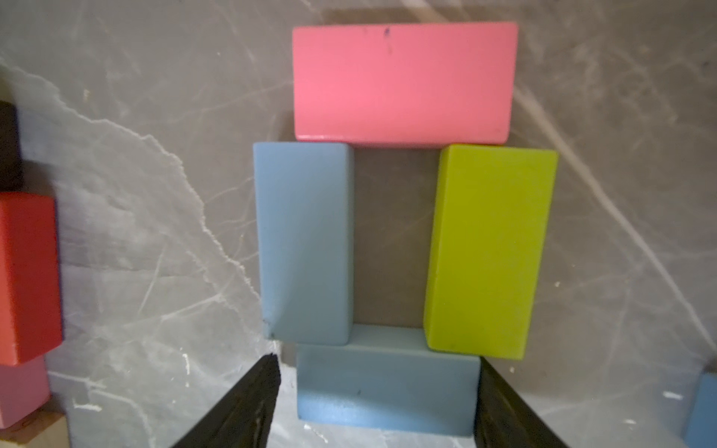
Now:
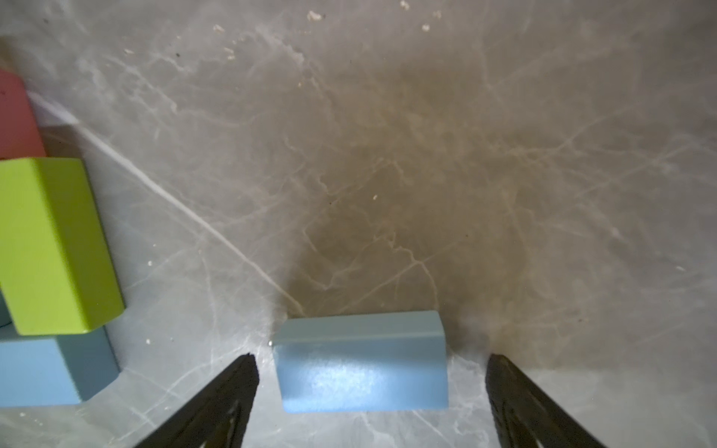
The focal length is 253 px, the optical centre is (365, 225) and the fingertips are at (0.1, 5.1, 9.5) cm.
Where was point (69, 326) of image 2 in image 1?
[505, 349]
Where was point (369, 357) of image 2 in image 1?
out of view
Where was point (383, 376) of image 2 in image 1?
out of view
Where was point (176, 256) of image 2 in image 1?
[595, 281]
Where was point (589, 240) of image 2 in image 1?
out of view
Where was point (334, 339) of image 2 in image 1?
out of view
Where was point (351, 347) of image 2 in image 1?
out of view
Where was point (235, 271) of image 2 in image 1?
[661, 309]
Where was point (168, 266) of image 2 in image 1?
[580, 291]
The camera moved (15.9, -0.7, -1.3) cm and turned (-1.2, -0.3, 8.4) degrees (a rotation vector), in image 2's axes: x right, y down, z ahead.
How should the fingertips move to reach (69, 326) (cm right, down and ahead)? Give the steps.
Same point in image 1: (505, 349)
Lens distortion: small
Corrected for the turn = (505, 349) rotated by (1.2, 0.3, -8.4) degrees = (522, 321)
Disparity in x = 522 − 69 = 453 px
Pixels from centre = 522 − 365 = 157 px
Depth = (focal length × move right − pixels from centre × move ahead) ÷ disparity = (253 × 15.9 − 157 × (-1.3)) ÷ 453 = (4022.7 − (-204.1)) ÷ 453 = 4226.8 ÷ 453 = 9.3 cm
Right of the camera ≈ -11.0 cm
Down from the camera ≈ 3.5 cm
From the fingertips = (right, down, depth) − fingertips = (-11.0, 3.5, 9.3) − (0.1, 5.1, 9.5) = (-11.1, -1.6, -0.2) cm
Between the fingers? no
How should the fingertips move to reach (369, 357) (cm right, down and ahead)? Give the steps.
Same point in image 1: out of view, so can't triangulate
Depth by eye ≈ 8.8 cm
Right of the camera ≈ 0.1 cm
Down from the camera ≈ 4.3 cm
From the fingertips = (right, down, depth) − fingertips = (0.1, 4.3, 8.8) − (0.1, 5.1, 9.5) = (0.0, -0.8, -0.7) cm
Between the fingers? yes
